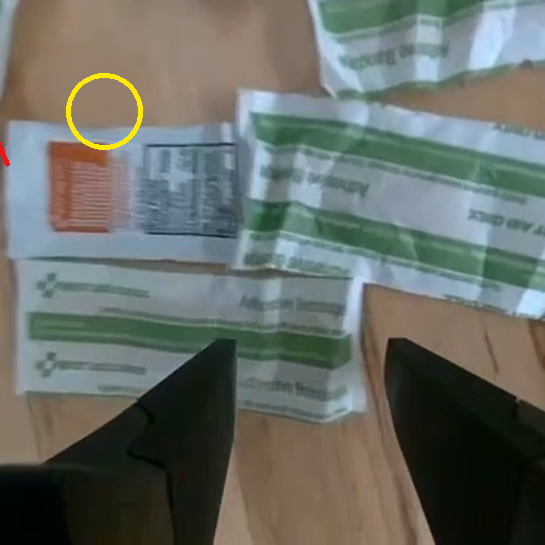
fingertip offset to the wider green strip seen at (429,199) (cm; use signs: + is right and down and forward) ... (2.4, -3.3, 1.1)
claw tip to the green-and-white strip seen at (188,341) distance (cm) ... 3.2
